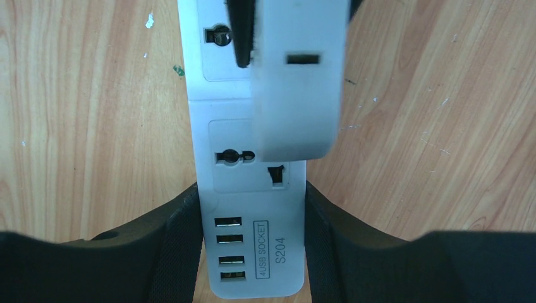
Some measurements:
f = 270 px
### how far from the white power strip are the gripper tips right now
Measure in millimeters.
around 34 mm

